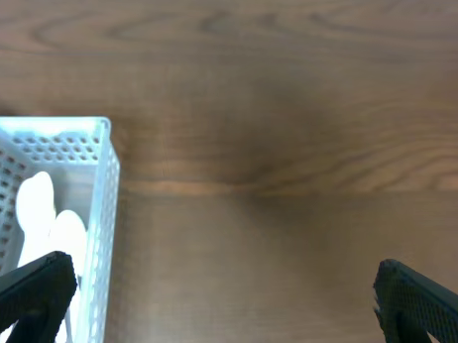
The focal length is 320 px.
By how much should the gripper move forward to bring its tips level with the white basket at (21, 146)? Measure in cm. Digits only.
23.6
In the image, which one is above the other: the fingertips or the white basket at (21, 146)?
The white basket at (21, 146)
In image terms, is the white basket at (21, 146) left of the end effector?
Yes
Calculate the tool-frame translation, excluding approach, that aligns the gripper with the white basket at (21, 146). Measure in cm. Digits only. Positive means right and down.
-21.0, 5.1
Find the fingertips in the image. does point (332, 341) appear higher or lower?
Lower
